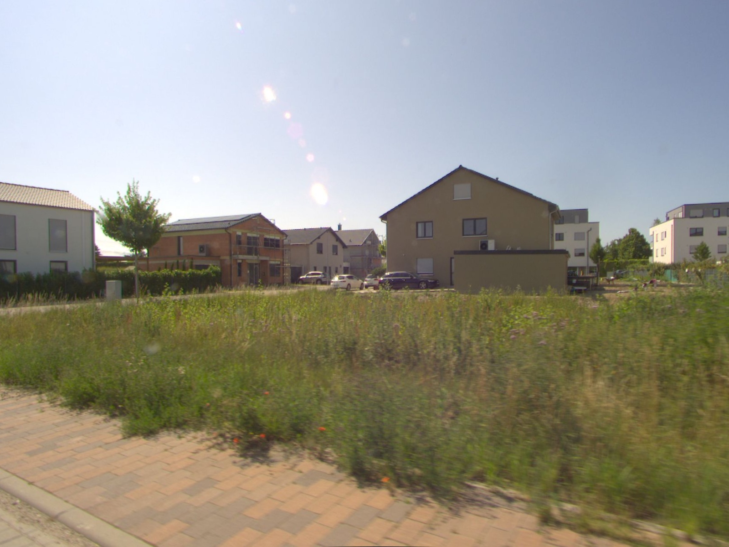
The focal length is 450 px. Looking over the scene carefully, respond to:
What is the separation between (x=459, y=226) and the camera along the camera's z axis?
35.1m

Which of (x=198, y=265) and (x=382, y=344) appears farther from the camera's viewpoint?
(x=198, y=265)

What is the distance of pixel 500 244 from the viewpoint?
111ft

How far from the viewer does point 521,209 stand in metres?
33.1

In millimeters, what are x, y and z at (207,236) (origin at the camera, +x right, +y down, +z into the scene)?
(-16202, -3648, 47027)

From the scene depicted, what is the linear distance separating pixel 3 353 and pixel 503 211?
31433 millimetres

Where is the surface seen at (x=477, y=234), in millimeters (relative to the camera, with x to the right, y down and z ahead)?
(8801, -2893, 34654)

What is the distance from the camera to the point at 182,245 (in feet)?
161

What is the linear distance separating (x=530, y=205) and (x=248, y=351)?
1187 inches

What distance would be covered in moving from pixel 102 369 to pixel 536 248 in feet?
103

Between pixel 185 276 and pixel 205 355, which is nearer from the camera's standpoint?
pixel 205 355

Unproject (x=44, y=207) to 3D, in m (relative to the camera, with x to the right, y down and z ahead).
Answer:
(-21.01, -4.19, 30.16)

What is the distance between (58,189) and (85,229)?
17.2ft

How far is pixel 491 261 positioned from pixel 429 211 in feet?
30.3

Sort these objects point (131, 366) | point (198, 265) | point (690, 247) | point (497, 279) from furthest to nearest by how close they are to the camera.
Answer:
1. point (690, 247)
2. point (198, 265)
3. point (497, 279)
4. point (131, 366)

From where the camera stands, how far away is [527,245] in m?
32.9

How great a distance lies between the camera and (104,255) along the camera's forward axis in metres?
33.6

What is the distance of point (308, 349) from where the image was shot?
642cm

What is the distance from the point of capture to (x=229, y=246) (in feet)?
150

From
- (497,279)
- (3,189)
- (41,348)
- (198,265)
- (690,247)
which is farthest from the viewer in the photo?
(690,247)

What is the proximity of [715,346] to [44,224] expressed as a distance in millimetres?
35826

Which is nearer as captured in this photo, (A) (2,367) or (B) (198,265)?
(A) (2,367)

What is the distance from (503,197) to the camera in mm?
33639
